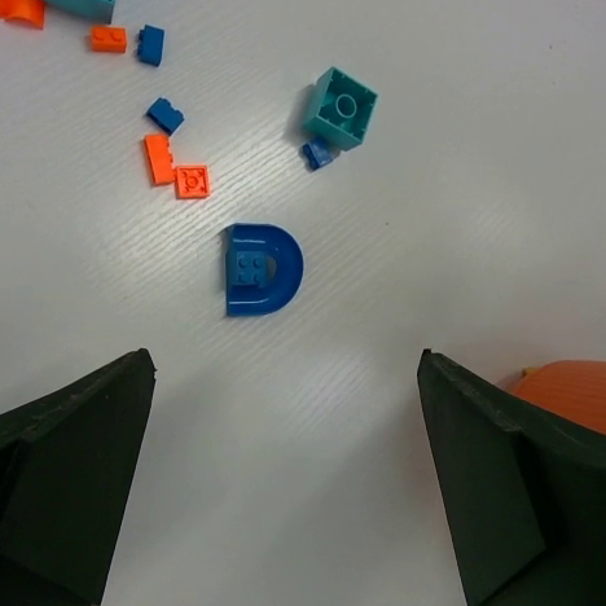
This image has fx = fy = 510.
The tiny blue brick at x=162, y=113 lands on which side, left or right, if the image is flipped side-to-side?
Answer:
right
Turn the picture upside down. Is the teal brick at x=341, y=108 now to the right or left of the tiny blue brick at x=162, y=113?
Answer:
left
